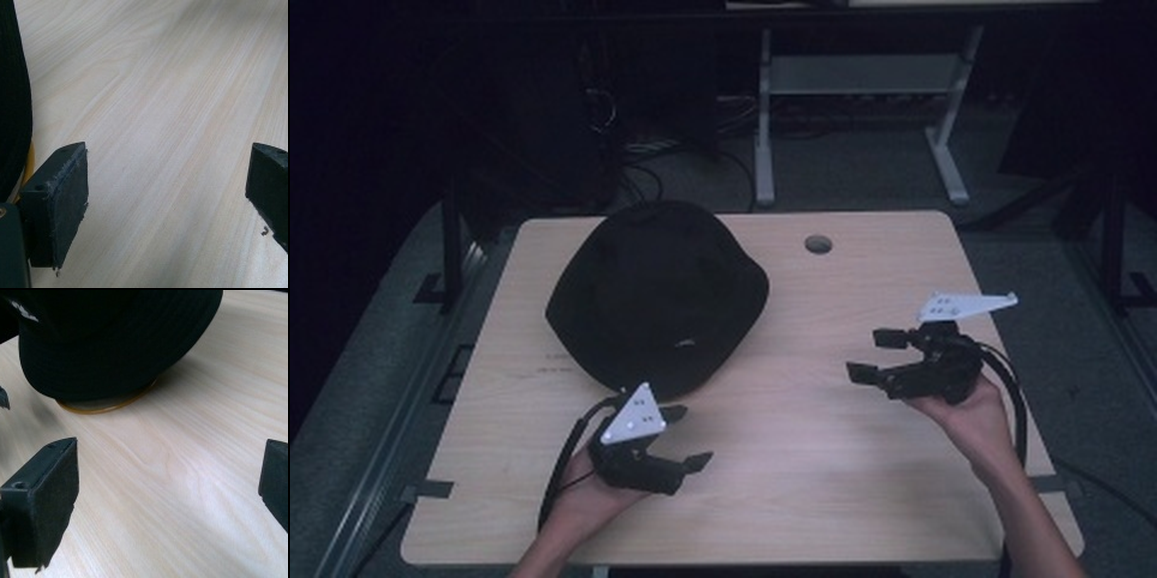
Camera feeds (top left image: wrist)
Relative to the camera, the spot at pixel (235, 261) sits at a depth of 13.9 cm.
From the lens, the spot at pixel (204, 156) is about 18.2 cm away.
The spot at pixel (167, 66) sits 24.5 cm from the camera.
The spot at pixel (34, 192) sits 6.7 cm from the camera.
